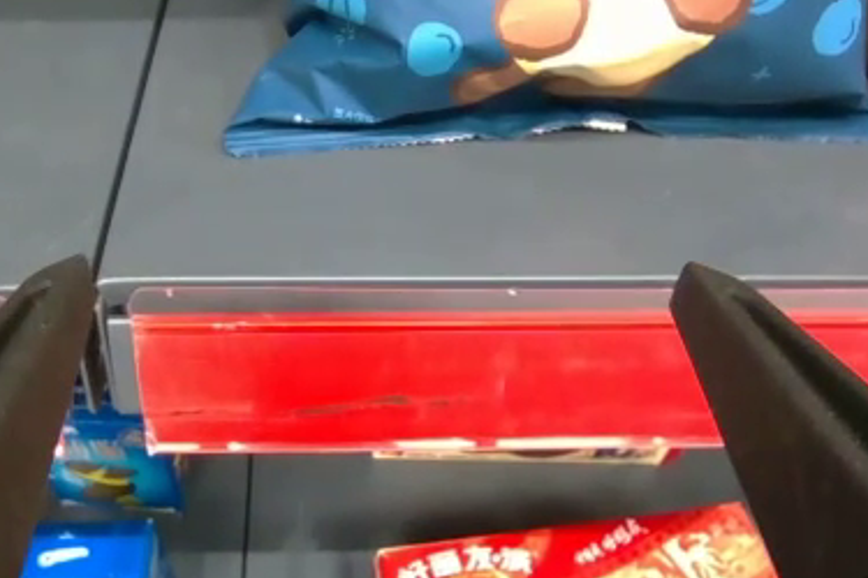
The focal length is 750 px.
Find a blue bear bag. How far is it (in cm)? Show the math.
Position in the image: (572, 8)
Edges: (287, 22), (863, 7)
Apparent size = sqrt((863 - 287)^2 + (22 - 7)^2) = 576 px
Real size: about 16.3 cm
Depth = focal length * real size / apparent size = 750 * 16.3 / 576 = 21.2 cm
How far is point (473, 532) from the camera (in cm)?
56.8
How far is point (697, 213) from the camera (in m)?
0.213
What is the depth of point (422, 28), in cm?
20.0
